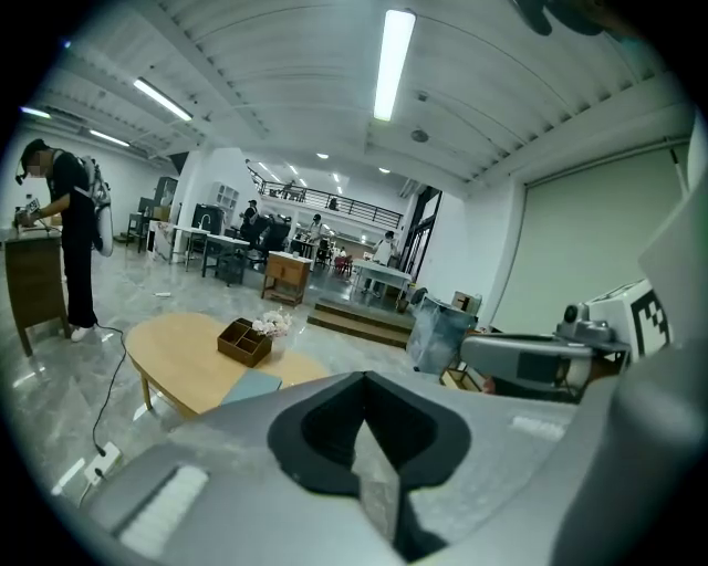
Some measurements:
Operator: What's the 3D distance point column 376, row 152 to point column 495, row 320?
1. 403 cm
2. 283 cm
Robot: 2. 283 cm
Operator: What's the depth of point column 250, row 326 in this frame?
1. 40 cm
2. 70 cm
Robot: 2. 70 cm
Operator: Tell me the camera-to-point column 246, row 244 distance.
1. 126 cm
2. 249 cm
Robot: 2. 249 cm
